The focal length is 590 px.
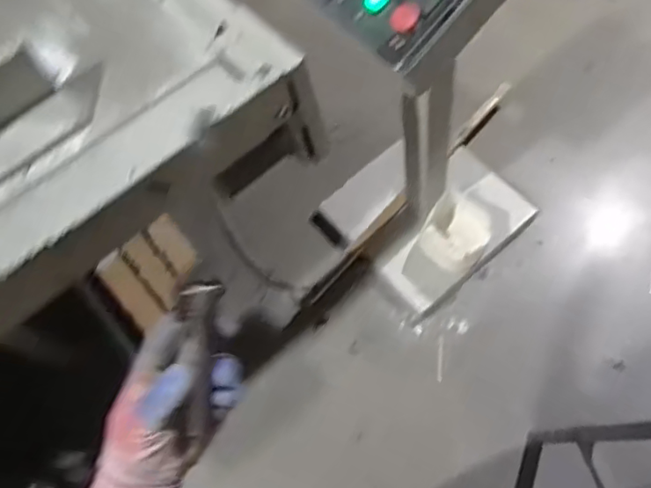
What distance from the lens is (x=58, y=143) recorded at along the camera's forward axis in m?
0.918

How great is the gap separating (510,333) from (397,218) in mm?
438

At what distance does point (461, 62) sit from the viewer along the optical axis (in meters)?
1.803

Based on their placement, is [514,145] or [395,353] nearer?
[395,353]

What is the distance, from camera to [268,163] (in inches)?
40.13

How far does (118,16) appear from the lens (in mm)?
996

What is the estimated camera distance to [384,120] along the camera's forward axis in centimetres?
167.8

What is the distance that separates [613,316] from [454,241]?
0.464m

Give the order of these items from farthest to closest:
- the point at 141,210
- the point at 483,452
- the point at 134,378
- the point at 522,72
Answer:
the point at 522,72 > the point at 483,452 > the point at 141,210 > the point at 134,378

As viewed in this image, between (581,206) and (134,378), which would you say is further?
(581,206)

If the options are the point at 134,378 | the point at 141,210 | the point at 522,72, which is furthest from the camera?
the point at 522,72

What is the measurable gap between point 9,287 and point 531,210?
1259 mm

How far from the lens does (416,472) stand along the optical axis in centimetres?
145.1

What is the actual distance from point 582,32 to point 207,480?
5.696 ft

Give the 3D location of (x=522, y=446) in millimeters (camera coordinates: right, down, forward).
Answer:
(491, 501, 1430)

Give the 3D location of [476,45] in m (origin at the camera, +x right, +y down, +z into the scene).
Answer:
(0.467, -0.612, 1.795)

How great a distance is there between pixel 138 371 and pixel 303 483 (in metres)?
1.096

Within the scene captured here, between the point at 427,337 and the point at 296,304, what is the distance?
36.4 cm

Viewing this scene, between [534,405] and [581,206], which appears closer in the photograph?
[534,405]

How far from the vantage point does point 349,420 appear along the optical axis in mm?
1523

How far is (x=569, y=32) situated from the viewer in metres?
1.867

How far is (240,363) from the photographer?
157.2 cm

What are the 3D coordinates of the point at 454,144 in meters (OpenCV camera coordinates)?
(0.383, -0.294, 1.727)
